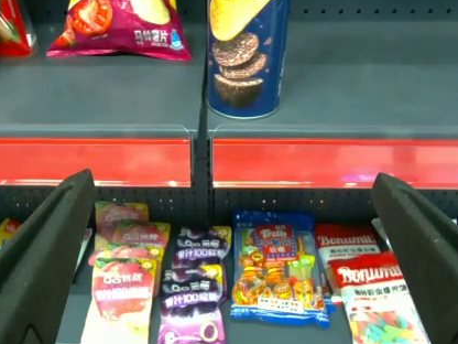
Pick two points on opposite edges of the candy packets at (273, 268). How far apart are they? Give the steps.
Actual span: about 15.5 cm
Opposite edges: (234, 267), (320, 270)
Apparent span = sqrt((320 - 234)^2 + (270 - 267)^2) = 86 px
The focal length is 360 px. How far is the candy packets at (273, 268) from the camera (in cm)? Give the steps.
Depth = focal length * actual span / apparent span = 360 * 15.5 / 86 = 64.9 cm
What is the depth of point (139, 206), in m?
0.740
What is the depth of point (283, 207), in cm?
75.2
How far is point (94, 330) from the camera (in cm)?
58.8
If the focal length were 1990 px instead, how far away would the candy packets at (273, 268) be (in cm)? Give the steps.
Depth = focal length * actual span / apparent span = 1990 * 15.5 / 86 = 358.7 cm
